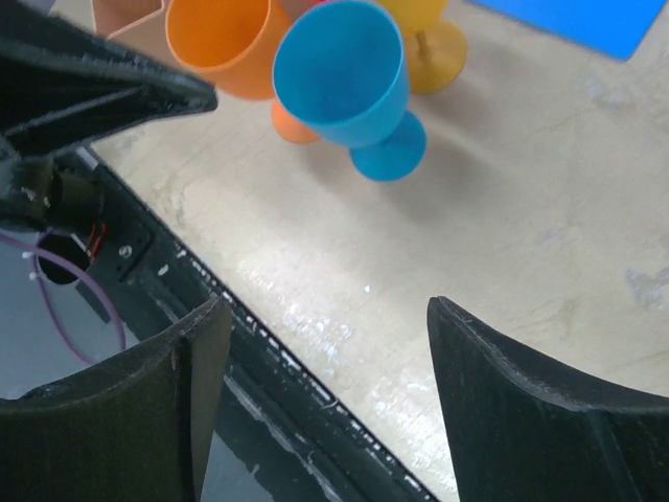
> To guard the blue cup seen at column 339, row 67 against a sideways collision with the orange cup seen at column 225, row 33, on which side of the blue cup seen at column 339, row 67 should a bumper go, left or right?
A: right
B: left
B: left
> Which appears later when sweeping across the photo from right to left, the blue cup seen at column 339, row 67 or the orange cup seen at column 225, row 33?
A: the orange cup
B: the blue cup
A: the orange cup
